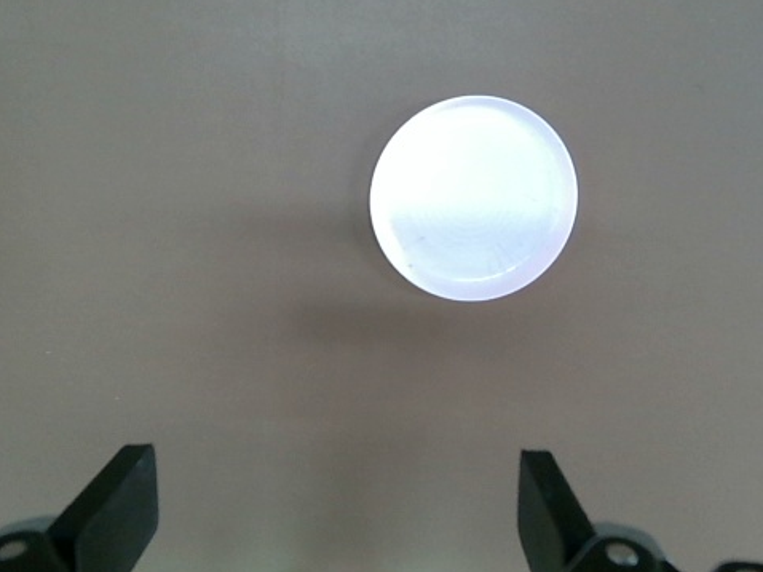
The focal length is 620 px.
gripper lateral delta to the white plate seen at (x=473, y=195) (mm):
right 96
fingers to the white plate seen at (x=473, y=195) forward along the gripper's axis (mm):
409
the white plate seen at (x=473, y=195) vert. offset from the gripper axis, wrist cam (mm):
up 52
